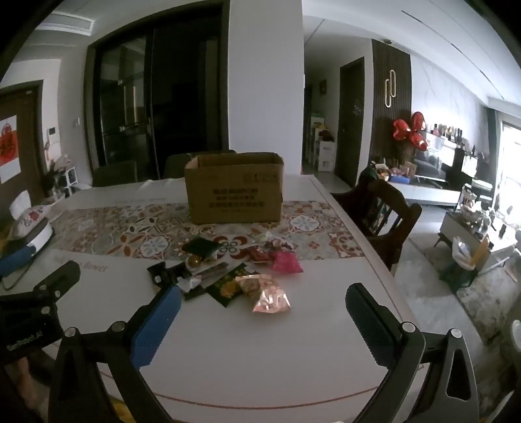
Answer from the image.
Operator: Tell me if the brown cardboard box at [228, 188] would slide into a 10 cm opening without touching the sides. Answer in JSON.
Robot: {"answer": false}
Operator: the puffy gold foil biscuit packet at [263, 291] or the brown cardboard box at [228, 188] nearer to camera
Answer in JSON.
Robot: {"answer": "puffy gold foil biscuit packet"}
